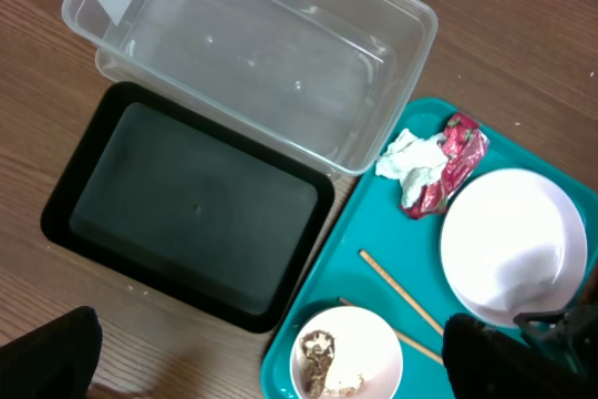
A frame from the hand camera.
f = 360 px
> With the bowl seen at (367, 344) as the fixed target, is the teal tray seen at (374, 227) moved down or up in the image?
Down
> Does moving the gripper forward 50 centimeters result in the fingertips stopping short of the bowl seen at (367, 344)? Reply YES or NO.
NO
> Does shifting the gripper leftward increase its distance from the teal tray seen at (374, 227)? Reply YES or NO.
YES
